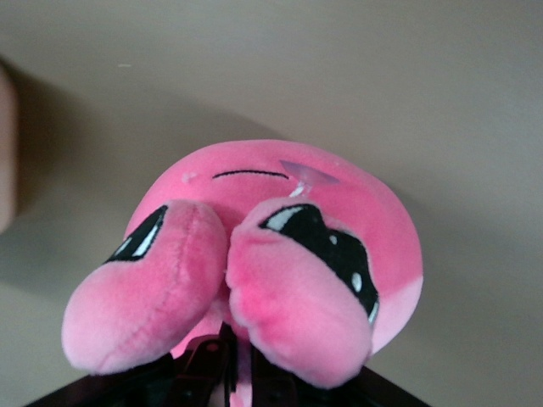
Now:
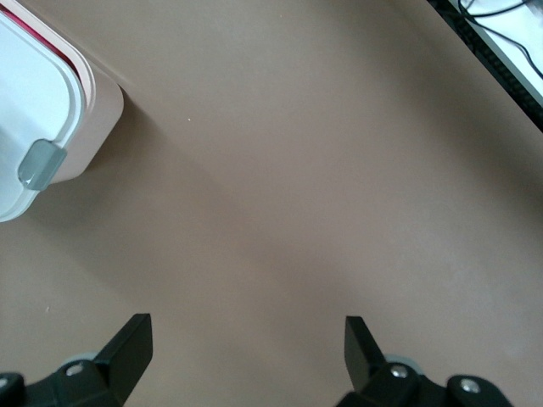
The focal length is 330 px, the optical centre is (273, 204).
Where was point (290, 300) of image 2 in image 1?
[412, 323]
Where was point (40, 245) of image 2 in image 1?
[20, 330]
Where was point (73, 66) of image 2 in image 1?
out of view
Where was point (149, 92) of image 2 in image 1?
[39, 42]
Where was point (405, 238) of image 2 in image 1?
out of view
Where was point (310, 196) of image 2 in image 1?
[400, 130]
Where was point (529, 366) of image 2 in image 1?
out of view
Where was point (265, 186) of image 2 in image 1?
[304, 140]
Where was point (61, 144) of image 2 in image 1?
out of view
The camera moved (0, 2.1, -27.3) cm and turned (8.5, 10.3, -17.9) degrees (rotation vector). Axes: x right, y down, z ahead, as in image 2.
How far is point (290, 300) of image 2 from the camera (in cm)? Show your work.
Match in image 1: (412, 323)
Lens distortion: small
Corrected for the turn = (412, 323) rotated by (-8.5, -10.3, 17.9) degrees = (304, 404)
Disparity in y = 404 − 300 = 104 px
Pixels from centre = 404 − 204 = 200 px
Depth = (focal length × move down − pixels from centre × move ahead) / disparity = (330 × 2.1 − 200 × (-27.3)) / 104 = (693 − (-5460)) / 104 = 6153 / 104 = 59.2 cm
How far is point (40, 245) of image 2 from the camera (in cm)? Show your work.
Match in image 1: (20, 330)
Lens distortion: small
Corrected for the turn = (20, 330) rotated by (-8.5, -10.3, 17.9) degrees = (-156, 301)
Disparity in x = -156 − 40 = -196 px
Pixels from centre = -156 − 273 = -429 px
Depth = (focal length × move right − pixels from centre × move ahead) / disparity = (330 × 0 − (-429) × (-27.3)) / (-196) = (0 − 11711.7) / (-196) = -11711.7 / (-196) = 59.8 cm
